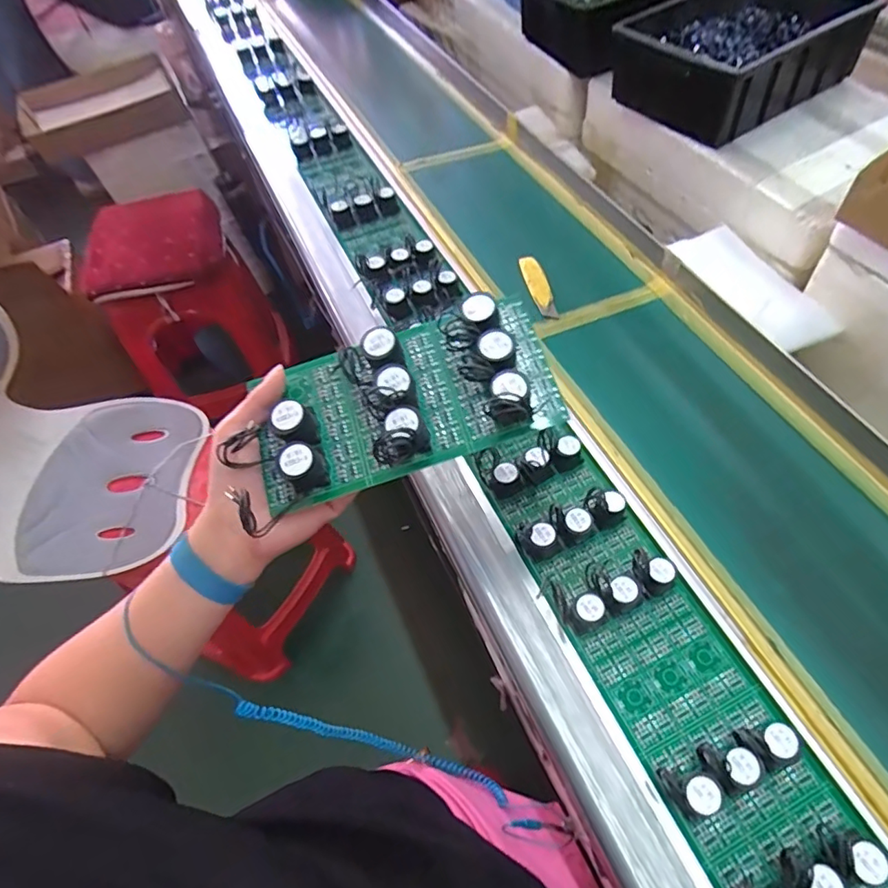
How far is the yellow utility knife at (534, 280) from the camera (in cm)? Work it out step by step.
Edges: (525, 256), (548, 308)
Physical size parallel to the image plane ≈ 6.4 cm
Size in pixels = sqrt((548 - 525)^2 + (308 - 256)^2) = 57 px
Focal length ≈ 530 px
Distance from the camera = focal length * physical size / size in pixels = 530 * 6.4 / 57 = 59.5 cm
